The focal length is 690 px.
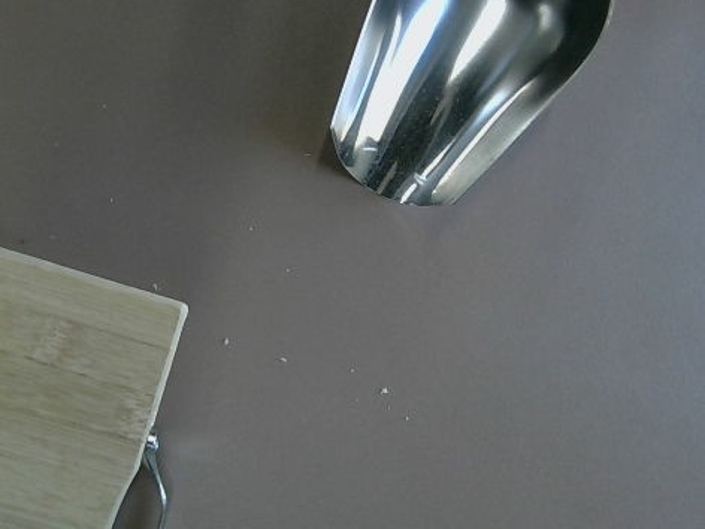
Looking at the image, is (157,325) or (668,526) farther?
(668,526)

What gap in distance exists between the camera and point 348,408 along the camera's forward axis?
0.34 meters

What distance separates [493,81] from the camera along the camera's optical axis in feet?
1.02

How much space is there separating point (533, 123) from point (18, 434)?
28.3 cm

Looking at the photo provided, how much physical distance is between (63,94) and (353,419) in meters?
0.21

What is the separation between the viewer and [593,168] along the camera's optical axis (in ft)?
1.13

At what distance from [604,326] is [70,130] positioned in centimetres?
27.7

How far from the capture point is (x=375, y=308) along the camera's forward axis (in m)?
0.34

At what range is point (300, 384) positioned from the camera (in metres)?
0.34

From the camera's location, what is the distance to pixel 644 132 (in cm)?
34.6

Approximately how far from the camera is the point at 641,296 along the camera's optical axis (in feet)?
1.16

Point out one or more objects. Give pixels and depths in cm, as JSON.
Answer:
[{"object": "scoop", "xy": [478, 41], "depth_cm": 31.1}]

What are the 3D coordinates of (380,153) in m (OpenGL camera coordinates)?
(0.013, 0.052, -0.321)

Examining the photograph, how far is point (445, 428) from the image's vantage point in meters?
0.35

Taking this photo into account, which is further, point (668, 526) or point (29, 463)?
point (668, 526)

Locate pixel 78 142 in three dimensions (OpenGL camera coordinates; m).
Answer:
(-0.130, 0.058, -0.320)

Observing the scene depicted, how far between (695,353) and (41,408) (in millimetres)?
318
